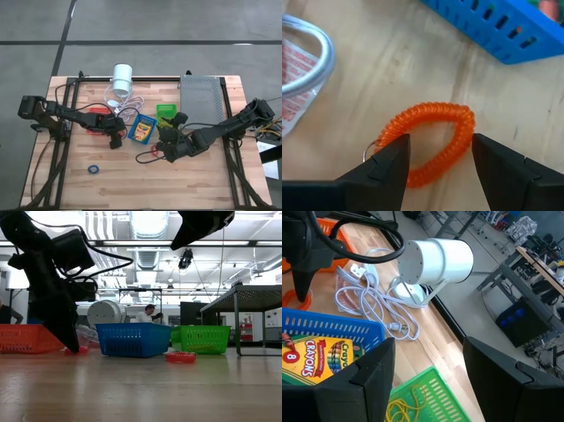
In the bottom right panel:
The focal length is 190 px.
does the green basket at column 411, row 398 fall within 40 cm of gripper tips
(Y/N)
Y
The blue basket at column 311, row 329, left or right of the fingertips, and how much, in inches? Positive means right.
-6.3
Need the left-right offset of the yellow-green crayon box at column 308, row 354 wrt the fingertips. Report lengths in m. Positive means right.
-0.150
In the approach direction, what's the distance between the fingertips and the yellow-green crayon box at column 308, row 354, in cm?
11.7
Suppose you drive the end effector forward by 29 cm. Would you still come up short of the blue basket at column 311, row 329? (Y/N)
N
